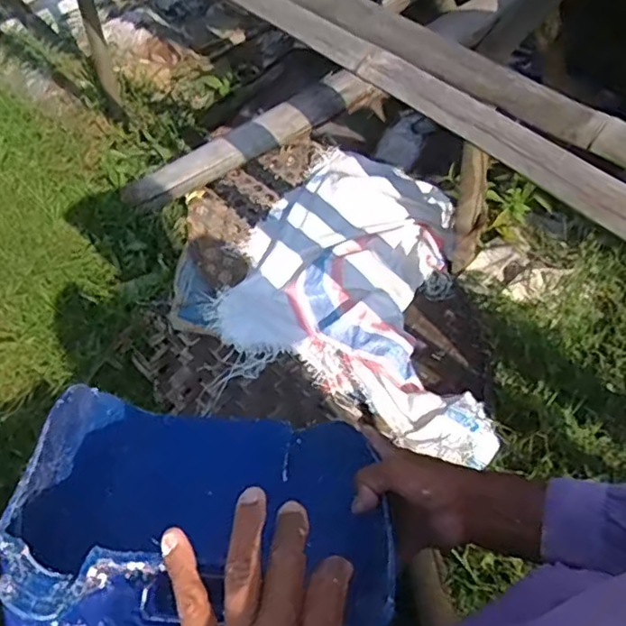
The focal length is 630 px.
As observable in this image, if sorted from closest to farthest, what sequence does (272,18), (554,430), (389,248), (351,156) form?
1. (272,18)
2. (554,430)
3. (389,248)
4. (351,156)

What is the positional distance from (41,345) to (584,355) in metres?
1.203

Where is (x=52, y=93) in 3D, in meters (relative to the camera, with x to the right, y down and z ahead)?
(-0.775, -0.654, 1.869)

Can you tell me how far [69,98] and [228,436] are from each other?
4.924 feet

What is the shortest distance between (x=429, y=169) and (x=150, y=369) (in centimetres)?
93.0

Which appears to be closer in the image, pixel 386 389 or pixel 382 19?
pixel 382 19

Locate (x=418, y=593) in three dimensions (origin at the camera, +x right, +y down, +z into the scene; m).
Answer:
(0.181, 0.479, 1.070)

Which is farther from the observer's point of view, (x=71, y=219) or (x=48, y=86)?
(x=48, y=86)

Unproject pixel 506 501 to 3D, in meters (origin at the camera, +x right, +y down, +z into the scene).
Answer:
(0.141, 0.137, 0.458)

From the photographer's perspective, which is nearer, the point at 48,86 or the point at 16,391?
the point at 16,391

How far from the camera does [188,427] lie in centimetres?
71.0

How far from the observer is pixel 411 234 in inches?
55.48

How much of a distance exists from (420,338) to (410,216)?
28.2cm

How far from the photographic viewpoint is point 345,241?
135.8 centimetres

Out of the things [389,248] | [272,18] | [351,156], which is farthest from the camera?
[351,156]

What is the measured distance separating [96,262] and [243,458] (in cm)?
98.2

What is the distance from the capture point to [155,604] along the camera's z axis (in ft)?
1.265

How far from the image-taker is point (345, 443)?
2.262ft

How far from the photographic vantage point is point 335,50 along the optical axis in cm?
62.3

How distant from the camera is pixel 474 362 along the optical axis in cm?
129.3

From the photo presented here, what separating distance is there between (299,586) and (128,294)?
3.727ft

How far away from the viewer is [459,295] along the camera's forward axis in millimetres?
1389

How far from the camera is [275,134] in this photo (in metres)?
1.072
